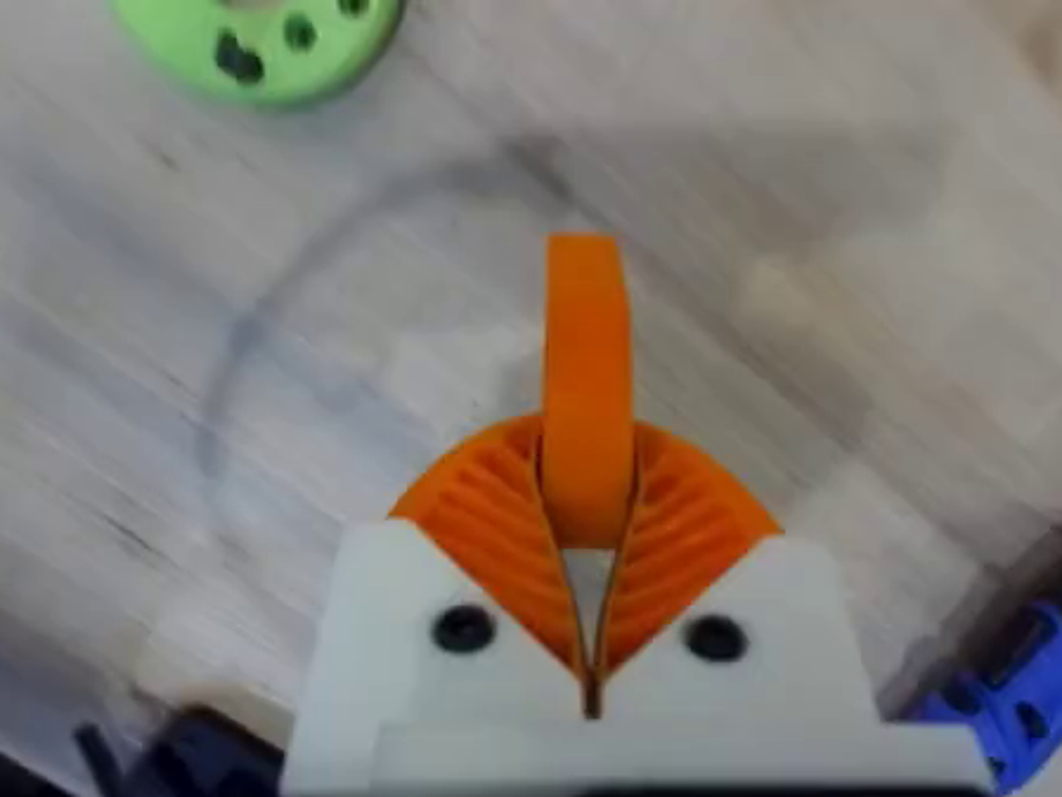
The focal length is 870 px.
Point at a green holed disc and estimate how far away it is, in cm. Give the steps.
Location: (261, 50)
Endpoints: (150, 53), (379, 53)
Span in the image = 379 - 150 = 229 px
Real span ≈ 6.8 cm
Distance = focal length * real span / span in the image = 870 * 6.8 / 229 = 25.8 cm
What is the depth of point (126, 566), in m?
0.33
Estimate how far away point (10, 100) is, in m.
0.28
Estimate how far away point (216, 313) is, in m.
0.30
